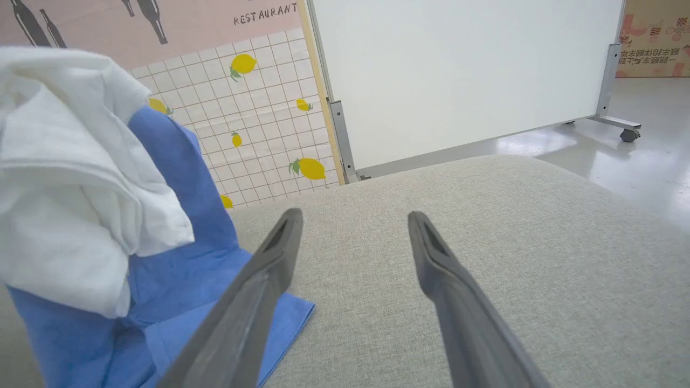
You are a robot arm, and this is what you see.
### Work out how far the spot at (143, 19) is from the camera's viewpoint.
Close to 26.0 in.

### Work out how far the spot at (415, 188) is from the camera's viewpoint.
Close to 14.4 in.

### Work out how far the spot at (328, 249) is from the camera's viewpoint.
Close to 10.8 in.

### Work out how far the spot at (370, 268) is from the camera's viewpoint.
Close to 9.6 in.

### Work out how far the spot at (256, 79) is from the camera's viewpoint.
Close to 29.8 in.

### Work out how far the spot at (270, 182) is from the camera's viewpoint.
Close to 35.7 in.

